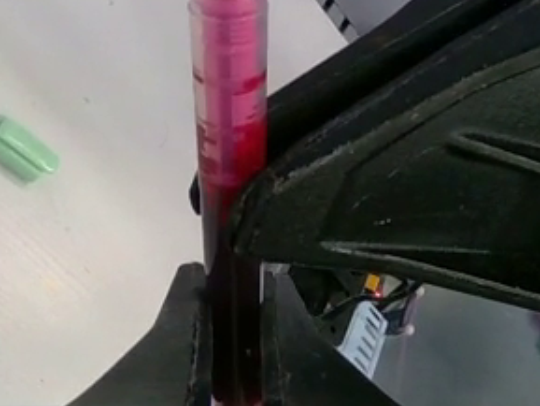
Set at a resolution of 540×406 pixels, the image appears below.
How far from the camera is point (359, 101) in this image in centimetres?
10.7

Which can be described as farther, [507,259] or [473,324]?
[473,324]

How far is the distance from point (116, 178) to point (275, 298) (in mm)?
375

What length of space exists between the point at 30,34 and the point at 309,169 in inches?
16.35

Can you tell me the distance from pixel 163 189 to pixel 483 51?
0.417 m

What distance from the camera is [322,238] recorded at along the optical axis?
0.108 m

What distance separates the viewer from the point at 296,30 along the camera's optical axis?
2.293ft

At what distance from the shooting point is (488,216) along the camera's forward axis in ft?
0.411

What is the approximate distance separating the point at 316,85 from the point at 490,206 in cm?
3.7

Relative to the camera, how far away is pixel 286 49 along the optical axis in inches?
26.69

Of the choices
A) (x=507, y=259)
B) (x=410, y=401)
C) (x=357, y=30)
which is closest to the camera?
(x=507, y=259)

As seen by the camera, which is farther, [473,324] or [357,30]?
[357,30]

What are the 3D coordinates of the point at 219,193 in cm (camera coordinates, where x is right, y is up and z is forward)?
(-0.7, 0.1, 10.8)

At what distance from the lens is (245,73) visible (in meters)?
0.091

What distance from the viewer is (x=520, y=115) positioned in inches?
4.52

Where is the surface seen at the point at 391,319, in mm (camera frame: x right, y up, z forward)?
(109, -104, 658)

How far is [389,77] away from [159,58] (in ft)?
1.482

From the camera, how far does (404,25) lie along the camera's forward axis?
0.392 ft

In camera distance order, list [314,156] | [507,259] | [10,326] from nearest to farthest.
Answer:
[314,156] → [507,259] → [10,326]

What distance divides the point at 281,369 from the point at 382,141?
3.5cm

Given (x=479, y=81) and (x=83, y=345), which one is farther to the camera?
(x=83, y=345)

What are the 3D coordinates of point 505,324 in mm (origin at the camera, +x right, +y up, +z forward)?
(261, -134, 813)

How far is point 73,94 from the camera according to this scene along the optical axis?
47.9 centimetres
